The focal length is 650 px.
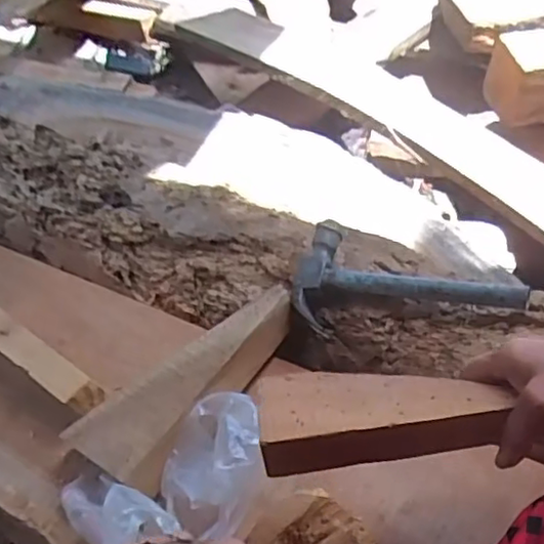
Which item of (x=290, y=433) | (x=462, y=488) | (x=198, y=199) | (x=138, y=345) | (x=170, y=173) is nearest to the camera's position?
(x=290, y=433)

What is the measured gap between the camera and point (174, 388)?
2.114 feet

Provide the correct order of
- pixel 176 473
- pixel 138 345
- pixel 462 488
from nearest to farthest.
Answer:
pixel 462 488, pixel 176 473, pixel 138 345

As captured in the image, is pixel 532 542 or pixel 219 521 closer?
pixel 532 542

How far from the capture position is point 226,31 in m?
1.345

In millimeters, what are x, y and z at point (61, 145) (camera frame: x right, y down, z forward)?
(-309, -179, 1151)

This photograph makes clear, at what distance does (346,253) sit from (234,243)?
14.4 cm

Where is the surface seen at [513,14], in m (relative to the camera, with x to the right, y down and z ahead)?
(0.576, -0.596, 1.601)

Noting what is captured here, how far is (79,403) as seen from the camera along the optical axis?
704mm

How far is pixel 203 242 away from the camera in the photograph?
2.726ft

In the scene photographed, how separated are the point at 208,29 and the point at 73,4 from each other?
0.591 metres

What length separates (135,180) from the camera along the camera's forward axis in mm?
985

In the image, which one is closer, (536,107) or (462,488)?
(462,488)

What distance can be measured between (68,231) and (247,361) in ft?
1.426

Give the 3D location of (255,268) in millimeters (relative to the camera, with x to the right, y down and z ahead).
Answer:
(-15, 1, 782)

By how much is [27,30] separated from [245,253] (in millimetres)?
1383

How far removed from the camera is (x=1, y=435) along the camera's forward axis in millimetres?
762

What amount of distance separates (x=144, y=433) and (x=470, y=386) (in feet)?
1.067

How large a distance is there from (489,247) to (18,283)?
28.60 inches

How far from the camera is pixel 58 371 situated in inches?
29.10

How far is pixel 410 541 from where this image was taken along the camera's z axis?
52.2cm

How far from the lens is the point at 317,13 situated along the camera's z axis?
1594 mm

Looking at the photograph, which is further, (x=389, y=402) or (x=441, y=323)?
(x=441, y=323)
